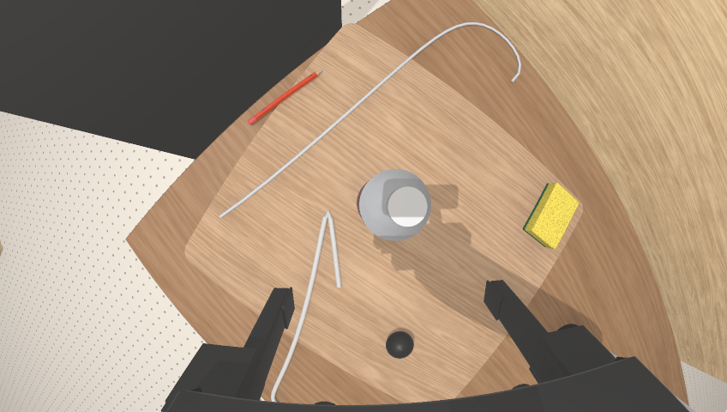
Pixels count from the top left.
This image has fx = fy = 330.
To reach the point at (x=400, y=132), the hand has to go right.
Getting the TCP in line with the pencil takes 12 centimetres to the left and 11 centimetres up.
I need to move sideways to line up with the sponge, and the move is 27 centimetres to the right.
Compared with the jaws, the ball is off to the right.
To face the ball head-on, the arm should shift in its camera frame down.
To line up with the bottle, the gripper must shift right.
Ignoring sideways offset, the bottle is ahead of the fingertips along the approach axis by 13 centimetres.
